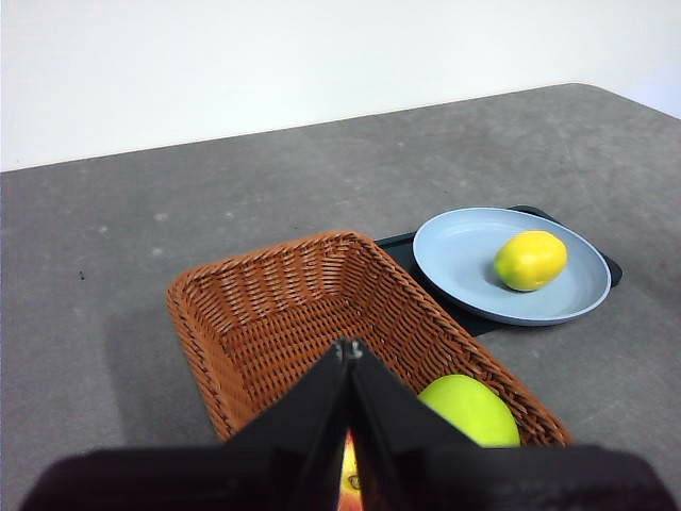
In the real scene, the spot at [431, 443] and the spot at [26, 68] are separated by 72 cm, point to point.
The straight-line distance between the spot at [266, 49] and the spot at [355, 17] is 15 cm.
Comparing the spot at [259, 330] with the spot at [651, 253], the nearer to the camera is the spot at [259, 330].
